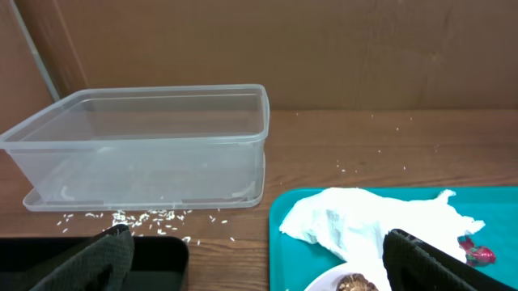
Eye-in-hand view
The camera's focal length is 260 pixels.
Is the separation between the big teal serving tray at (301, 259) and the tool tip below 40 centimetres? Yes or no? Yes
Does reaching the white shallow bowl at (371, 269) mean moving the hand left or right? Use a full sentence. With respect to the fingers, the white shallow bowl is located on the right.
Is the white napkin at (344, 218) left or right of the gripper, and by how much? Use a full sentence. The lateral offset of the white napkin from the gripper fingertips is 8.5 centimetres to the right.
What's the approach-axis offset to the white shallow bowl from the fingertips? Use a full sentence. For the fingertips to be even with the white shallow bowl, the arm must advance 9.5 centimetres.
In this wrist-cam shot, should you move up or down to point straight at the white shallow bowl? Use a full sentence. Going by the hand-eye camera, the hand must shift toward the white shallow bowl down.
How far away along the pointing direction is the white napkin from the gripper fingertips? Use a full sentence. For the fingertips to be even with the white napkin, the arm must advance 13.4 centimetres.
